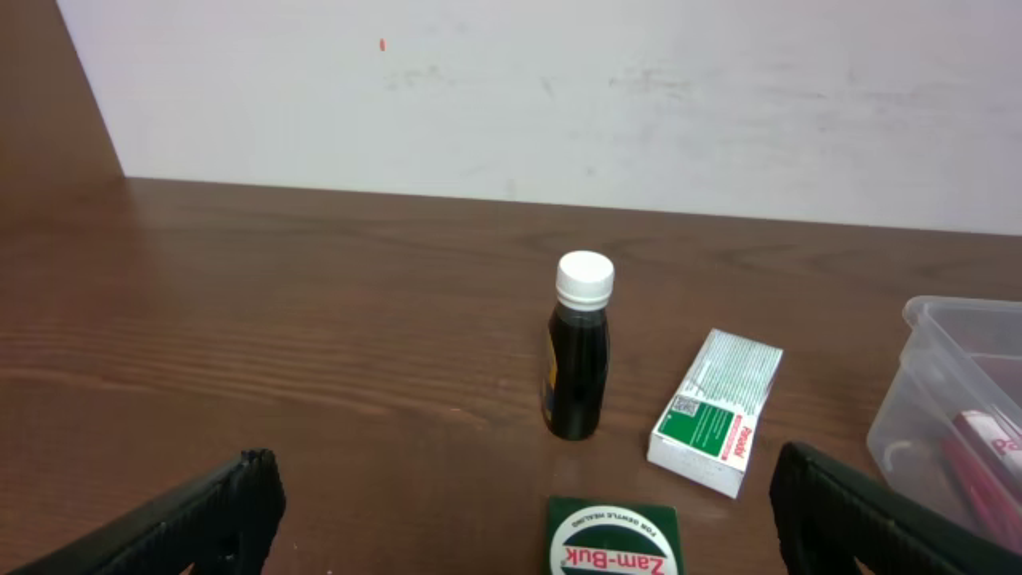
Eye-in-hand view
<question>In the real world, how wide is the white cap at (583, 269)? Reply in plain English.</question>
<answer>Looks like 28 mm.</answer>
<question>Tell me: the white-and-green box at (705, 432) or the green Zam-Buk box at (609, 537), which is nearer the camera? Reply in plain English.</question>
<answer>That's the green Zam-Buk box.</answer>
